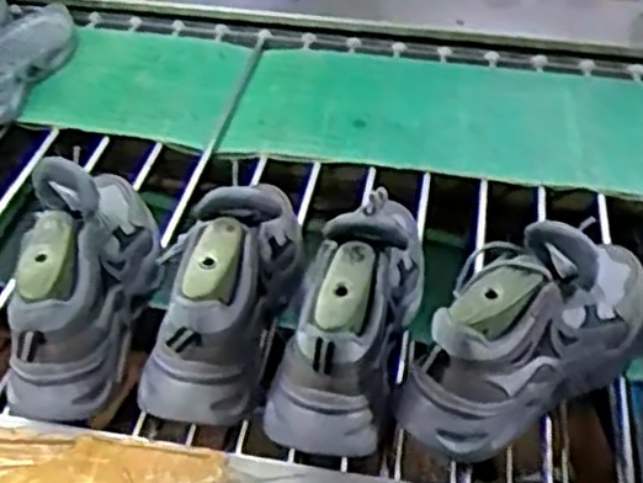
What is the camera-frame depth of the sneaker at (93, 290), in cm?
81.2
